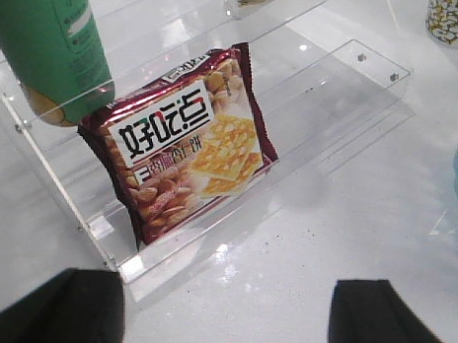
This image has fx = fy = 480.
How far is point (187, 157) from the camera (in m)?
0.379
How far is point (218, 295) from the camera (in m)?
0.390
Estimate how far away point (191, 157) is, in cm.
38.1
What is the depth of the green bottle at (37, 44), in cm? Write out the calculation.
True size ≈ 6.3 cm
Opposite edges: (8, 59), (93, 17)
Apparent size = √((93 - 8)² + (59 - 17)²) = 95 px
Distance = focal length · true size / apparent size = 480 · 6.3 / 95 = 31.8 cm
